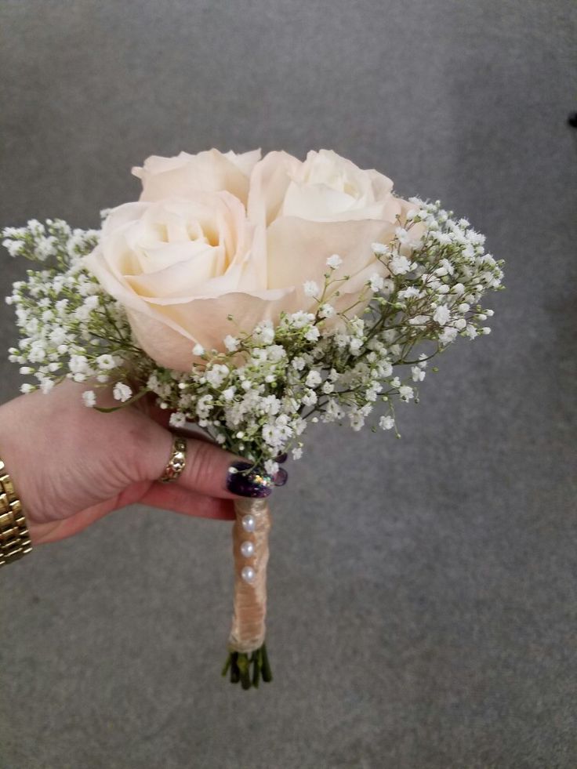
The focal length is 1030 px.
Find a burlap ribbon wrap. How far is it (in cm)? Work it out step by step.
Position in the image: (253, 589)
Endpoints: (247, 652), (253, 500)
Size in the image = sqrt((253 - 247)**2 + (652 - 500)**2) = 152 px
Actual size ~ 6.9 cm
Distance = focal length * actual size / size in the image = 1030 * 6.9 / 152 = 46.8 cm
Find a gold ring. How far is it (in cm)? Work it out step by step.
Position in the image: (175, 461)
Endpoints: (168, 483), (183, 438)
Size in the image = sqrt((183 - 168)**2 + (483 - 438)**2) = 47 px
Actual size ~ 2.0 cm
Distance = focal length * actual size / size in the image = 1030 * 2.0 / 47 = 43.8 cm
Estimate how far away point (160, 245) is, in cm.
35.7
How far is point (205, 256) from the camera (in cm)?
35.2
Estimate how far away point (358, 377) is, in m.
0.379
